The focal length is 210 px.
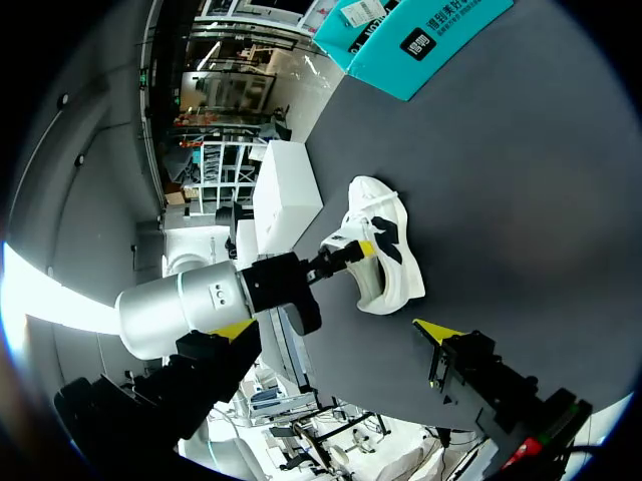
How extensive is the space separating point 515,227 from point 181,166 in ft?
12.866

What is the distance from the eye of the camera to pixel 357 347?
0.554 metres

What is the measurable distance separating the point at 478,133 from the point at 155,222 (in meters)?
5.759

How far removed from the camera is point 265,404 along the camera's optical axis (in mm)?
1580

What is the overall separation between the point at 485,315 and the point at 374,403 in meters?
0.447

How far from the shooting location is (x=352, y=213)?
398mm

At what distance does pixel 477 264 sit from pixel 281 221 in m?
0.566

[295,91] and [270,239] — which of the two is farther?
[295,91]

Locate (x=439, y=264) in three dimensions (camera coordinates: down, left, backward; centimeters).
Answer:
(3.1, -18.0, -33.5)

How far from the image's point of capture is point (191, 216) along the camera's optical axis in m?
4.250

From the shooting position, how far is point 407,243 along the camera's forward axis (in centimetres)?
39.4

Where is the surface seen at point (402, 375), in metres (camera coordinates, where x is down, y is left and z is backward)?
(0.301, -0.155, -0.409)

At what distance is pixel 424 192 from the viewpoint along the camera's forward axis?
0.350m

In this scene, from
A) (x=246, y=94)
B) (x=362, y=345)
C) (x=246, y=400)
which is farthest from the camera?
(x=246, y=94)

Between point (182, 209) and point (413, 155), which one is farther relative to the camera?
point (182, 209)

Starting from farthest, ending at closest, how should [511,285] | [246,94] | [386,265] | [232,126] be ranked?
[246,94]
[232,126]
[386,265]
[511,285]

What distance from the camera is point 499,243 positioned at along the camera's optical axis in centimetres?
24.1

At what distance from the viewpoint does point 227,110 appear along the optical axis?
2705 millimetres

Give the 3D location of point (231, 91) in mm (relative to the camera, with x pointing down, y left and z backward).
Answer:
(-3795, 2569, -3638)

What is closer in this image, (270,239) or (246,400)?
(270,239)

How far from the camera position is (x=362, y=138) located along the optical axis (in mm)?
476

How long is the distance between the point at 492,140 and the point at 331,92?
2366 millimetres

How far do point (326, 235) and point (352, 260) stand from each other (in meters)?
0.324
